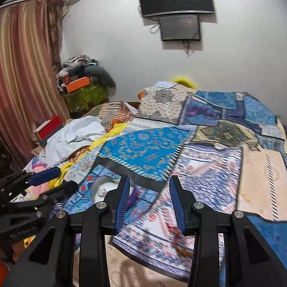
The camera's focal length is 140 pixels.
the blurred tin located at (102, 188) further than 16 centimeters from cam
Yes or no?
yes
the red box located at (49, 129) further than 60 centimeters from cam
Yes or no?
yes
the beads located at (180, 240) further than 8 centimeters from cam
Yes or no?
yes
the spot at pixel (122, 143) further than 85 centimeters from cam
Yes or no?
no
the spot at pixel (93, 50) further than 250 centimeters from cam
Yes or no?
no
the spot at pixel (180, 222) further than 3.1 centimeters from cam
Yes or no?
yes
